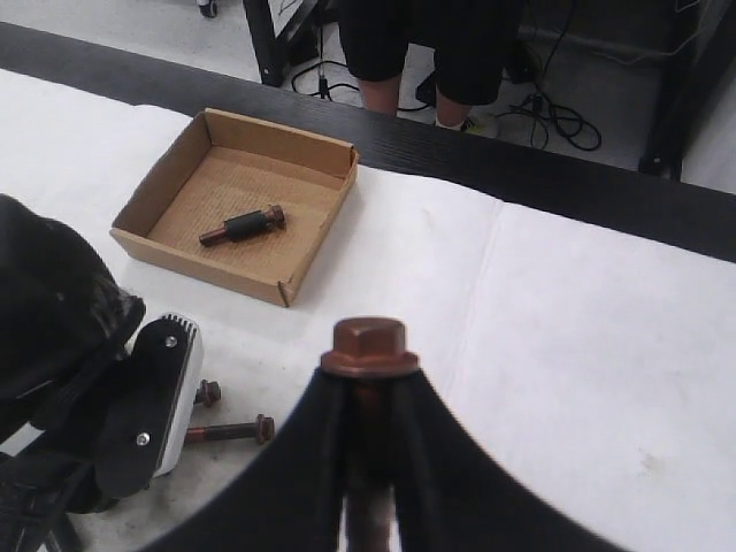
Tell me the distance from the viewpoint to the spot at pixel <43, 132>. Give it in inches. About 22.6 inches from the camera.
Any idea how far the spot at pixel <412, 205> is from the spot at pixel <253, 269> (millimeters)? Looks like 152 millimeters.
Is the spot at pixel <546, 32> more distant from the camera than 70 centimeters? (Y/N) Y
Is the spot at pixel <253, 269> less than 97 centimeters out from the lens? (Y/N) Y
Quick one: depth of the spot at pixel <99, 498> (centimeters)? It's about 30.3 centimeters away.
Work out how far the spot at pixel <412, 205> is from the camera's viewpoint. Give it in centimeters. Its depth is about 51.1 centimeters.
